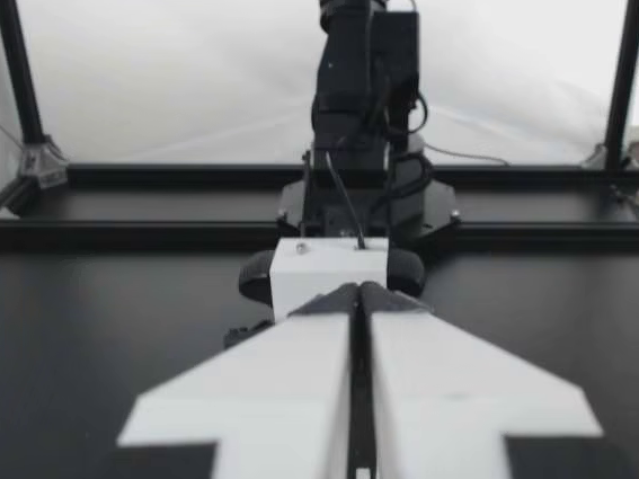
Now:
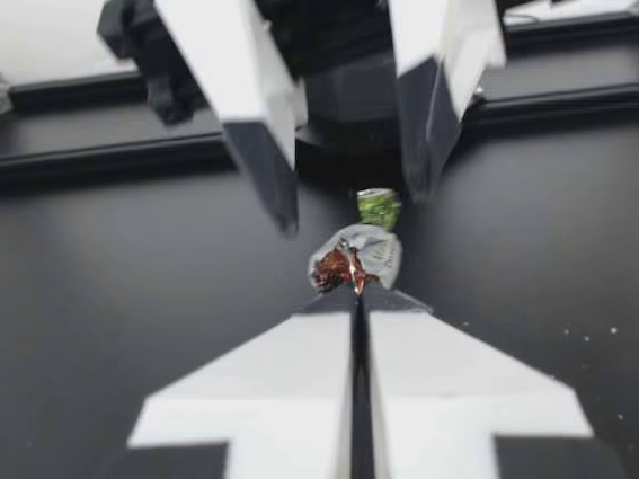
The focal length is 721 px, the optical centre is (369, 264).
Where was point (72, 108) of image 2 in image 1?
[119, 188]
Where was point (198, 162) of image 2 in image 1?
[226, 244]
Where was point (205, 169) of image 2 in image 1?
[232, 250]
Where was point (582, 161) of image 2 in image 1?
[532, 277]
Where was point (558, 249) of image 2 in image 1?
[507, 339]
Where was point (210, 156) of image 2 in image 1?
[236, 239]
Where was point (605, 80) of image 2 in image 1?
[557, 217]
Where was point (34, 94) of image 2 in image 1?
[88, 172]
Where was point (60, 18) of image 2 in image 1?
[118, 114]
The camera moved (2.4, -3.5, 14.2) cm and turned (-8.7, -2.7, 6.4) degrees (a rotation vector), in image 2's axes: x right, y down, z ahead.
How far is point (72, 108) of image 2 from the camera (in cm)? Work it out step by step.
In image 1: (119, 188)
Lens distortion: small
Corrected for the turn = (119, 188) rotated by (8.7, 2.7, -6.4) degrees = (138, 104)
Parallax in x = 138 − 72 = 66 px
Pixels from centre = 138 − 369 = -231 px
Depth = (focal length × move right − pixels from centre × move ahead) ÷ parallax = (721 × 2.4 − (-231) × 14.2) ÷ 66 = (1730.4 − (-3280.2)) ÷ 66 = 5010.6 ÷ 66 = 75.9 cm
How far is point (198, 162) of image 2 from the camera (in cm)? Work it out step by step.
In image 1: (226, 244)
Lens distortion: small
Corrected for the turn = (226, 244) rotated by (8.7, 2.7, -6.4) degrees = (252, 148)
Parallax in x = 252 − 198 = 54 px
Pixels from centre = 252 − 369 = -117 px
Depth = (focal length × move right − pixels from centre × move ahead) ÷ parallax = (721 × 2.4 − (-117) × 14.2) ÷ 54 = (1730.4 − (-1661.4)) ÷ 54 = 3391.8 ÷ 54 = 62.8 cm
